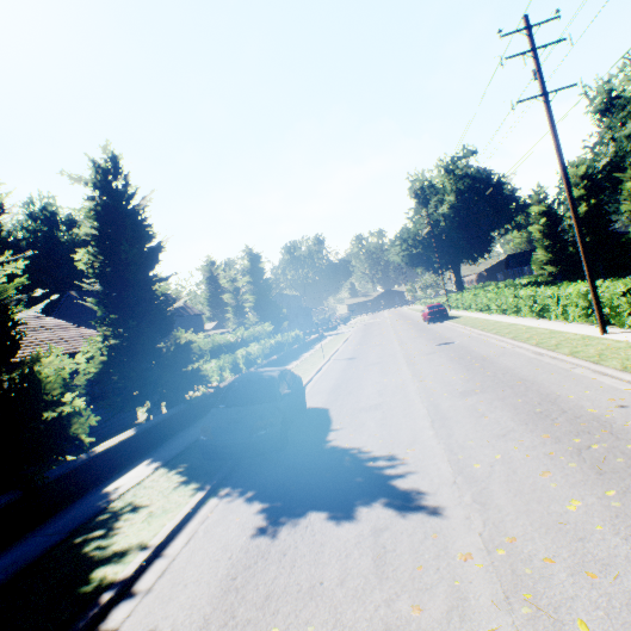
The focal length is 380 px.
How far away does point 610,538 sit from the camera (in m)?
4.20

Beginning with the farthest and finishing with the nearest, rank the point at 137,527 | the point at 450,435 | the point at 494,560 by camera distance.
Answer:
the point at 450,435
the point at 137,527
the point at 494,560

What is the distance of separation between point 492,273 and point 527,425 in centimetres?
7997

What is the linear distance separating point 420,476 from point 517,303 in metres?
22.6

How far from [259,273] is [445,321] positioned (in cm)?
3356

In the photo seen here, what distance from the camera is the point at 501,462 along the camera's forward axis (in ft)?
20.7

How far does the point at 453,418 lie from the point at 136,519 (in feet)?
22.0

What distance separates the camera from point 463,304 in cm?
4026

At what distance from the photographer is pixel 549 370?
11277mm

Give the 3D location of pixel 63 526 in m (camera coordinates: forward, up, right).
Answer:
(6.86, -3.87, -4.63)

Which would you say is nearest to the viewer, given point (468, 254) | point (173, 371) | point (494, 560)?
point (494, 560)

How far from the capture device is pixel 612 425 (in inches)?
272

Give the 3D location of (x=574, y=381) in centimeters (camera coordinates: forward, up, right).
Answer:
(981, -160, 633)

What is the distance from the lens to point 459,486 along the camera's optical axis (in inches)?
229

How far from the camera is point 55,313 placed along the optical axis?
40.8 m

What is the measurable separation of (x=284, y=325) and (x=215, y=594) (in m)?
57.5

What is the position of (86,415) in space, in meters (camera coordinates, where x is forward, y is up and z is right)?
(9.31, -2.50, -5.74)

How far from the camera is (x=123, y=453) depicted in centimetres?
994

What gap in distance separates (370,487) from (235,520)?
7.27ft

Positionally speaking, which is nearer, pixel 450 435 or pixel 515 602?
pixel 515 602

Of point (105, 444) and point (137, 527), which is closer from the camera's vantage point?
point (137, 527)

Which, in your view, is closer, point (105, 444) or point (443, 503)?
point (443, 503)

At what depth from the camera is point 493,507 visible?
5130mm
